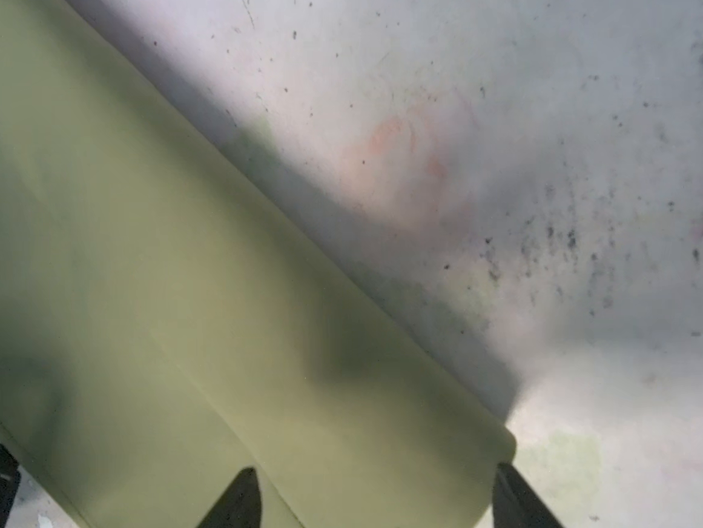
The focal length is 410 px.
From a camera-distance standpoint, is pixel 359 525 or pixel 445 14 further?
pixel 359 525

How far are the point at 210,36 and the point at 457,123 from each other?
95mm

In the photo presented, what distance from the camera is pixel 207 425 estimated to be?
0.165 meters

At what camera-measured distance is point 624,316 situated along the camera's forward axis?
0.358ft

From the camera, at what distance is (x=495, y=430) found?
126 mm

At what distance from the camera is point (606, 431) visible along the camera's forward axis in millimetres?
116

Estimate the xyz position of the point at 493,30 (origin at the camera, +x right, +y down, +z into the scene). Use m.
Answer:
(0.040, -0.061, 0.110)

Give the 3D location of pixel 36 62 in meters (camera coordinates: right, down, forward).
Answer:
(-0.122, -0.074, 0.164)

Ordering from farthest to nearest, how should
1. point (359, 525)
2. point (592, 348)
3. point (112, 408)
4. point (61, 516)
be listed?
point (61, 516) → point (112, 408) → point (359, 525) → point (592, 348)

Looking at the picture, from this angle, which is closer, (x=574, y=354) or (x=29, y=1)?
(x=574, y=354)

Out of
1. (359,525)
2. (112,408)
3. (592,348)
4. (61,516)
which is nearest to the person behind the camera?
(592,348)

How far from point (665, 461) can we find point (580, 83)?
10.0cm

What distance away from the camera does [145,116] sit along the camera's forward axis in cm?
15.2

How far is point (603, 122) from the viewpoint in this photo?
103 millimetres

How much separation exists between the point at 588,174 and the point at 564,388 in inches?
2.29

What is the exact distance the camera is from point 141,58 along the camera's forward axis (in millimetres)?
162

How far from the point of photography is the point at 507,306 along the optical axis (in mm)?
122

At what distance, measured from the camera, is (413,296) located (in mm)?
134

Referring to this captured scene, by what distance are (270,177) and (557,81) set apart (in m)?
0.095

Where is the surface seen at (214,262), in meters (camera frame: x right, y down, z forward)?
(-0.048, 0.000, 0.147)

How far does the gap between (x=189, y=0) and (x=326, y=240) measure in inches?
3.80

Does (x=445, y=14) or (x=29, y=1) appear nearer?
(x=445, y=14)
